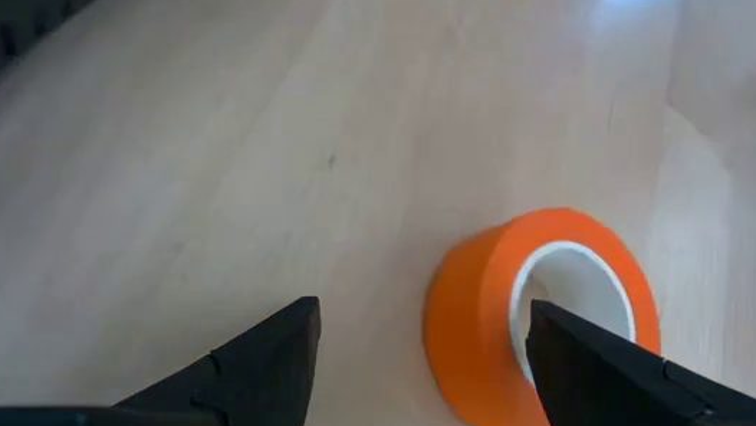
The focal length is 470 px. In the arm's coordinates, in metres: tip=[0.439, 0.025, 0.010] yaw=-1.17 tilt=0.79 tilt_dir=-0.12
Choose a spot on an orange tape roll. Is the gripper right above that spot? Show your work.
Orange tape roll: pixel (489, 336)
Where the gripper would land: (391, 326)
Error right in the image ≈ 0.013 m
Error up in the image ≈ -0.005 m
Image right, in the arm's axes = (cos(yaw), sin(yaw)) = (cos(-1.17), sin(-1.17)) = (0.390, -0.921)
Image up, in the arm's axes = (-sin(yaw), cos(yaw)) = (0.921, 0.390)
Move = error right × image right + error up × image up = 0.013 × (0.390, -0.921) + (-0.005) × (0.921, 0.390) = (0.000, -0.014) m
New position = tip + move = (0.439, 0.025) + (0.000, -0.014) = (0.439, 0.011) m
Length of the move = √(0.000² + (-0.014)²) = 0.014 m
Lined up (within 0.02 m)? 0.014 < 0.02, so yes
